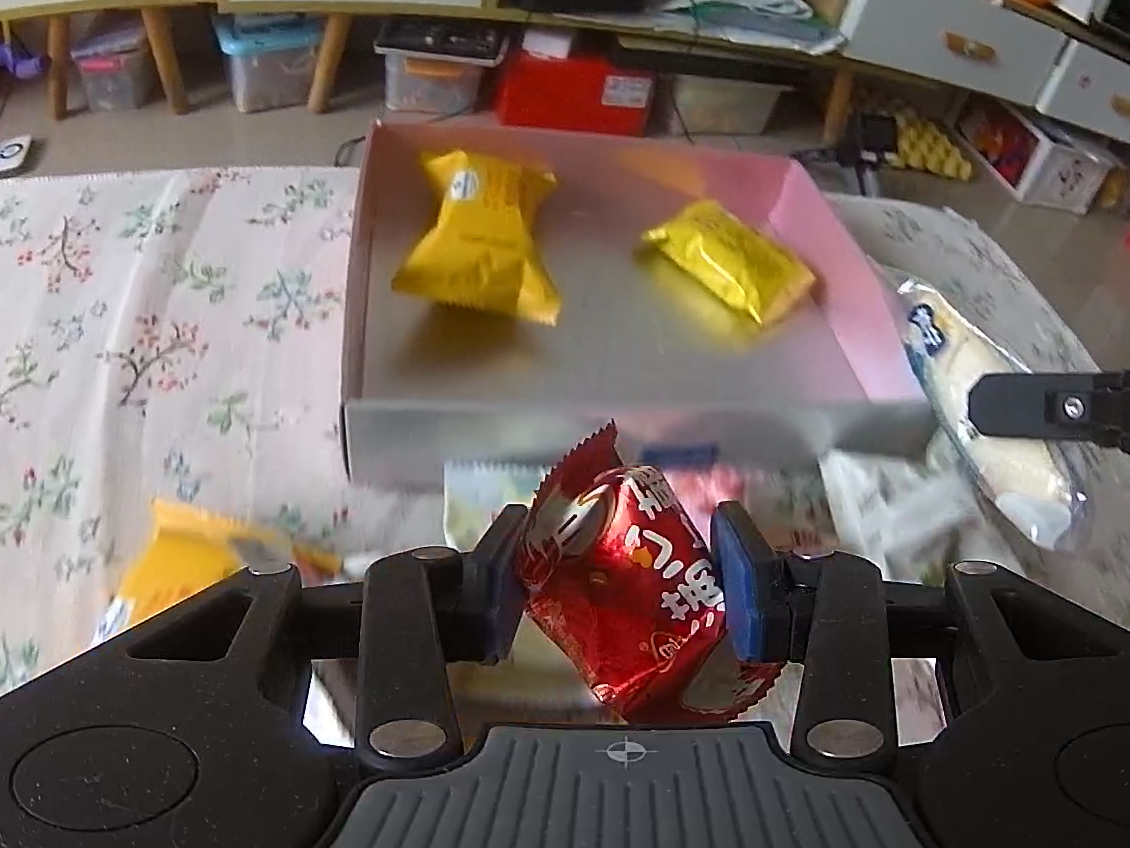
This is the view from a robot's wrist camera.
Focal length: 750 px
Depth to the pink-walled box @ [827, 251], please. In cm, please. 40.6cm
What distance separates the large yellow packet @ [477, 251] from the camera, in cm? 31.5cm
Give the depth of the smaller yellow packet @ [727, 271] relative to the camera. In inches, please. 14.9in
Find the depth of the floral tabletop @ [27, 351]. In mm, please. 262mm
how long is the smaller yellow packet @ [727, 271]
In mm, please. 81mm
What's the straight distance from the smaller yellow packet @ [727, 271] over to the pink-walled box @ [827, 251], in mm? 68mm
